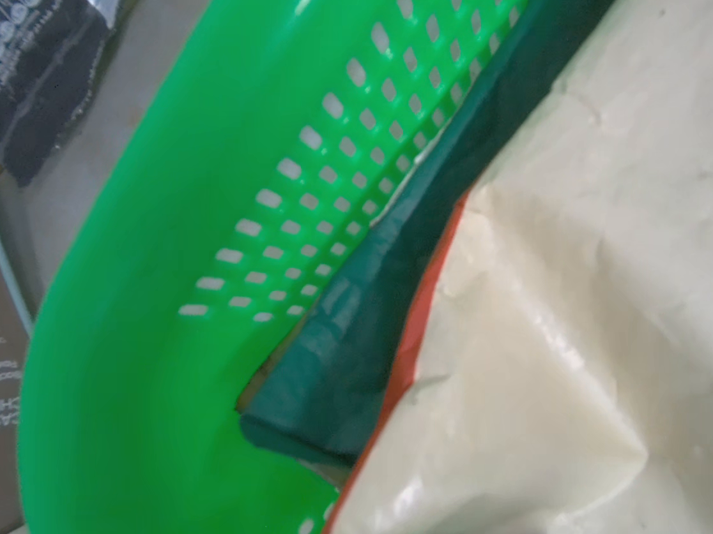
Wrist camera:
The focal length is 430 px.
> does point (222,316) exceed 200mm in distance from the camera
Nope
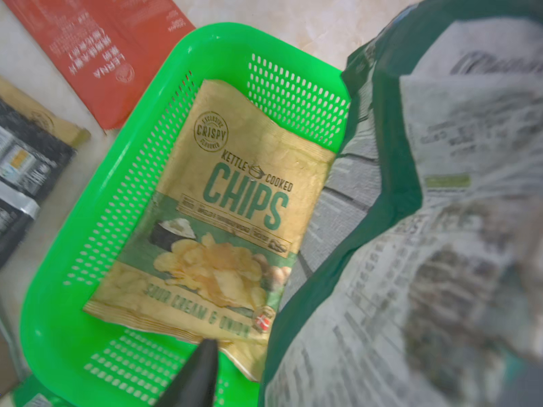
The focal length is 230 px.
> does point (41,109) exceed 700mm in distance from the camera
Nope
